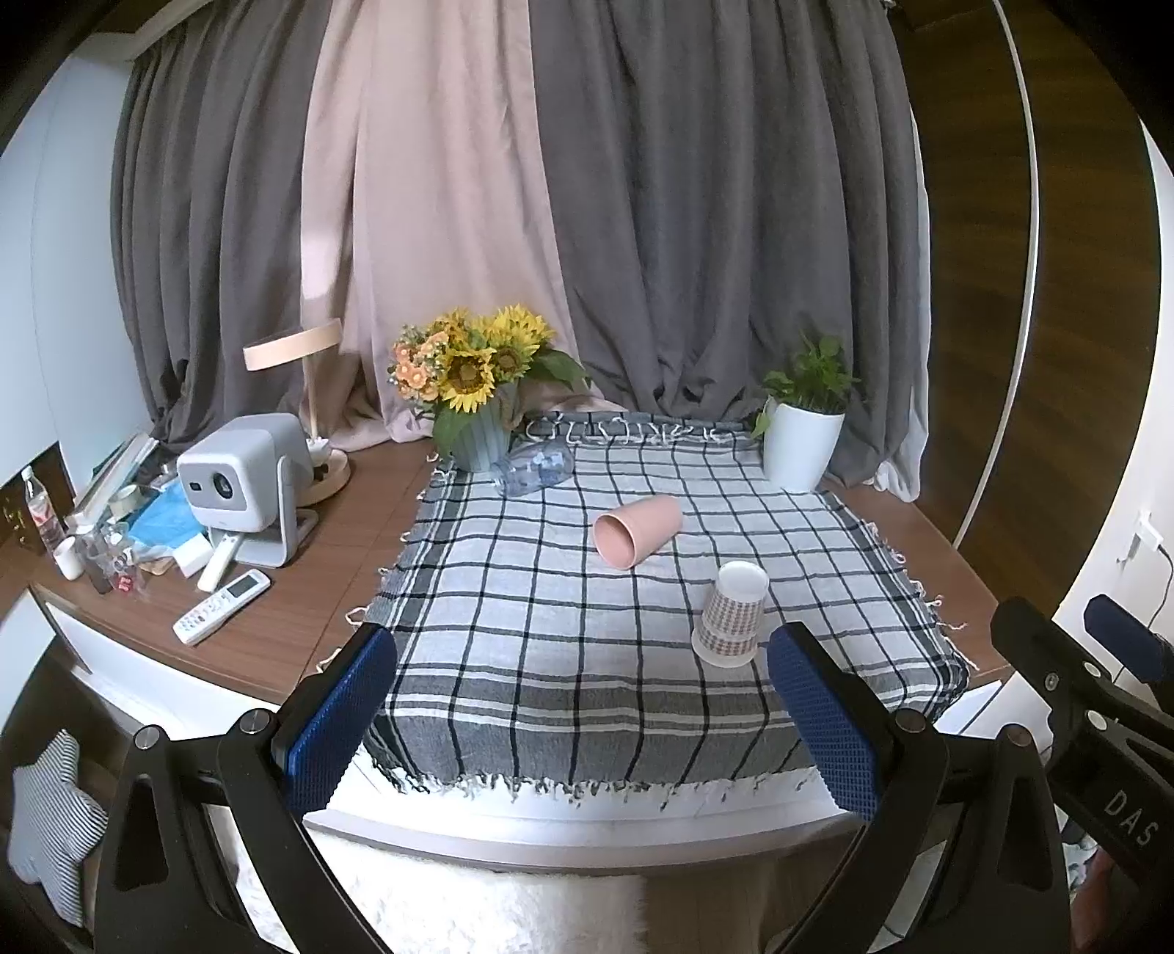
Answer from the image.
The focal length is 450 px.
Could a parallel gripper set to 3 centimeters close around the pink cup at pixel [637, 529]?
No
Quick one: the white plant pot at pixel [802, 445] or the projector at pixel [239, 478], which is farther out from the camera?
The white plant pot
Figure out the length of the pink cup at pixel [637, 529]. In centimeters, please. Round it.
12 centimeters
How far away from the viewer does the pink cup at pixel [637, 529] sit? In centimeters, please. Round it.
53 centimeters
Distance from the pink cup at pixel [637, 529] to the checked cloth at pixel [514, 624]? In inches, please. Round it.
7 inches
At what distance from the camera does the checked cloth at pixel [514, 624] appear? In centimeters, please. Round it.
48 centimeters
